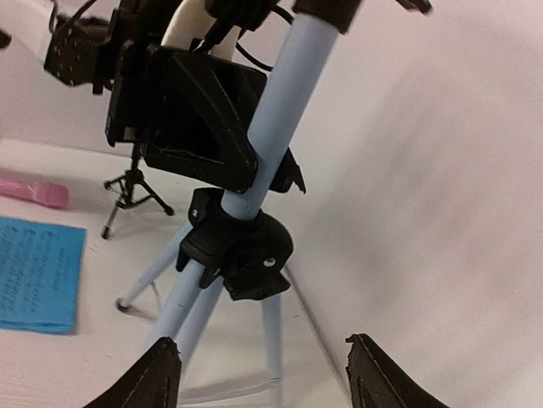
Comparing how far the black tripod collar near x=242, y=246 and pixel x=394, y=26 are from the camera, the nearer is the black tripod collar near x=242, y=246.
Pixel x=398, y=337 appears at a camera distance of 36.2 cm.
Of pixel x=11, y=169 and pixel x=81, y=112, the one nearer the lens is pixel x=11, y=169.
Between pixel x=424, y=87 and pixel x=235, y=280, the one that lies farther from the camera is pixel x=424, y=87.
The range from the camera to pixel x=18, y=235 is 37.4 cm.
